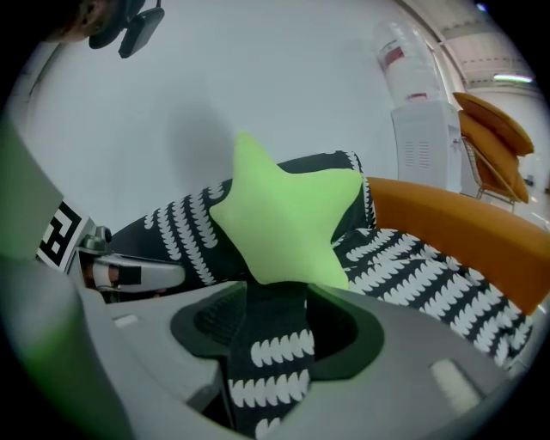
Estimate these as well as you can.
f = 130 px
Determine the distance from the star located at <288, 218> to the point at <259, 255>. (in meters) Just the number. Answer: 0.095
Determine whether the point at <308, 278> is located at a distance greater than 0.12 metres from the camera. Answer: yes
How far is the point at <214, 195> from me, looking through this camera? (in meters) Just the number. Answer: 0.342
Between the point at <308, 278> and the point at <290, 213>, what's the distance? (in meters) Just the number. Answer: 0.120
